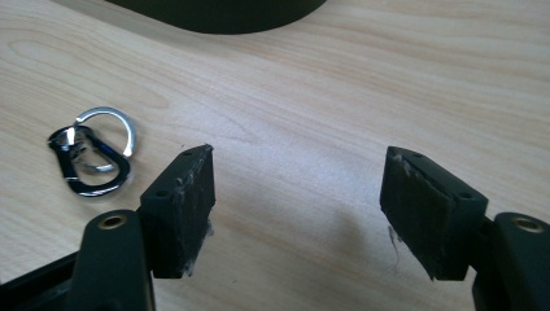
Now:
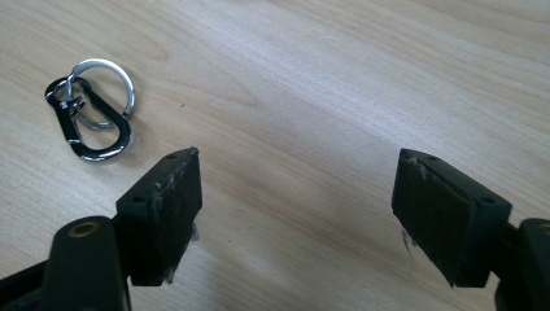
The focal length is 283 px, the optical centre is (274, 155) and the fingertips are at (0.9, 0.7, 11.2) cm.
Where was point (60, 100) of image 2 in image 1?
[62, 144]
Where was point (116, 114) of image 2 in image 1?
[116, 154]
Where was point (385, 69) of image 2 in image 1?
[370, 102]
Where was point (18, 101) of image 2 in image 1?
[19, 153]
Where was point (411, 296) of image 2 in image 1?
out of view
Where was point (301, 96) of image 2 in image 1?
[295, 130]
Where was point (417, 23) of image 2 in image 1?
[390, 65]
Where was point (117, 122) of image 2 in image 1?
[117, 160]
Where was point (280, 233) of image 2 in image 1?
[287, 267]
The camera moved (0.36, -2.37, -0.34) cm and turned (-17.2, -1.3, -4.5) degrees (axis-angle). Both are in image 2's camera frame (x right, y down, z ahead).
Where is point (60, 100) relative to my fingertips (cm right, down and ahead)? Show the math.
In image 1: (62, 144)
Lens distortion: small
Corrected for the turn = (62, 144) rotated by (17.2, 1.3, 4.5) degrees = (63, 38)
Disparity in y = 38 - 100 = -62 px
Pixels from centre = 38 - 155 = -117 px
Depth = (focal length · move down - pixels from centre · move ahead) / disparity = (283 · (-2.37) - (-117) · (-0.34)) / (-62) = (-670.71 - 39.78) / (-62) = -710.49 / (-62) = 11.5 cm
Right of the camera = (x - centre x) · depth / focal length = (60 - 274) · 11.5 / 283 = -8.7 cm
Down from the camera = (y - centre y) · depth / focal length = (100 - 155) · 11.5 / 283 = -2.2 cm
Offset = (right, down, depth) - fingertips = (-8.7, -2.2, 11.5) - (0.9, 0.7, 11.2) = (-9.6, -2.9, 0.3) cm
Between the fingers? no
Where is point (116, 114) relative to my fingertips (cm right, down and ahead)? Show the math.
In image 1: (116, 154)
Lens distortion: small
Corrected for the turn = (116, 154) rotated by (17.2, 1.3, 4.5) degrees = (120, 54)
Disparity in y = 54 - 114 = -60 px
Pixels from centre = 54 - 155 = -101 px
Depth = (focal length · move down - pixels from centre · move ahead) / disparity = (283 · (-2.37) - (-101) · (-0.34)) / (-60) = (-670.71 - 34.34) / (-60) = -705.05 / (-60) = 11.8 cm
Right of the camera = (x - centre x) · depth / focal length = (116 - 274) · 11.8 / 283 = -6.6 cm
Down from the camera = (y - centre y) · depth / focal length = (114 - 155) · 11.8 / 283 = -1.7 cm
Offset = (right, down, depth) - fingertips = (-6.6, -1.7, 11.8) - (0.9, 0.7, 11.2) = (-7.5, -2.4, 0.6) cm
Between the fingers? no
